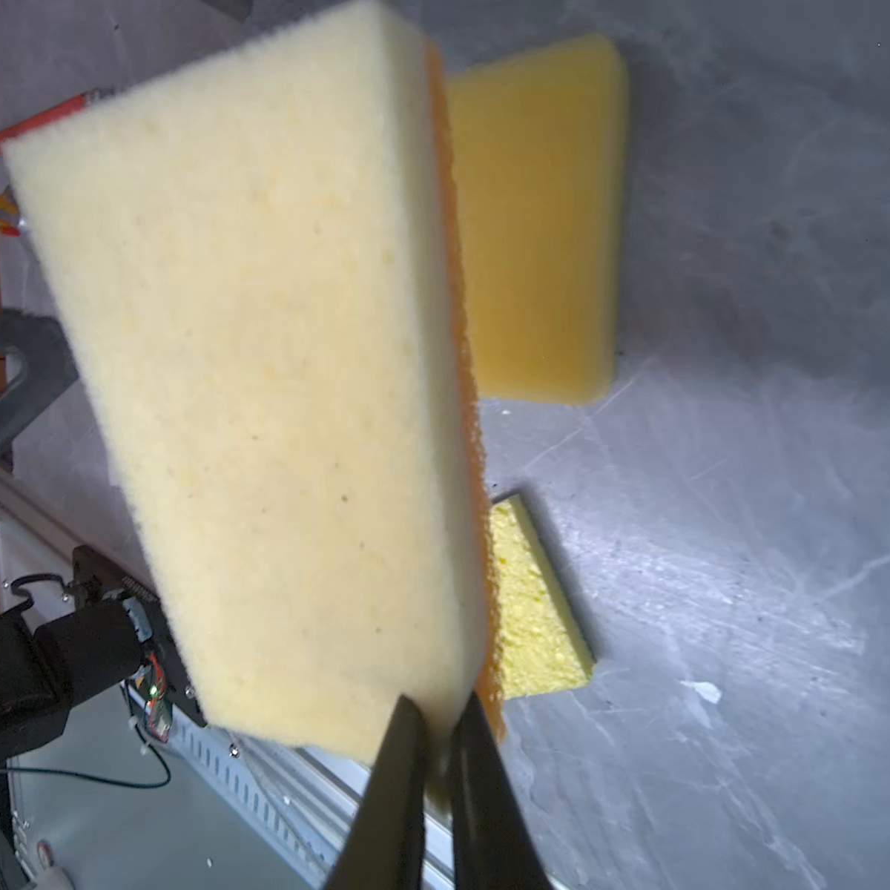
Q: Suppose the picture is mirrored left-to-right. Is the pale sponge at x=233, y=202 then to the left or right of the yellow sponge at x=545, y=656?
A: right
Q: Suppose the pale sponge at x=233, y=202 leans over sideways onto the yellow sponge at x=545, y=656. Which side of the pale sponge at x=233, y=202 should be propped, right or left, camera's view?
A: right
